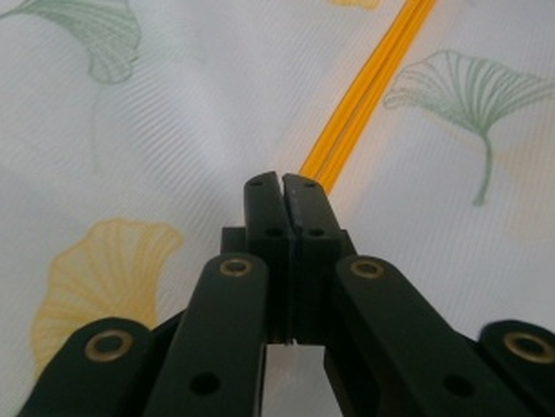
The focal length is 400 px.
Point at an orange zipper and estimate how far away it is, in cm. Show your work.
Position in the image: (363, 93)
Endpoints: (354, 82), (381, 97)
Size in pixels = sqrt((381 - 354)^2 + (97 - 82)^2) = 31 px
Real size ≈ 1.0 cm
Distance from the camera = focal length * real size / size in pixels = 400 * 1.0 / 31 = 12.9 cm
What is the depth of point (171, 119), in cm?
12.0
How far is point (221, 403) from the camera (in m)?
0.05
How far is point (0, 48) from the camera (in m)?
0.12
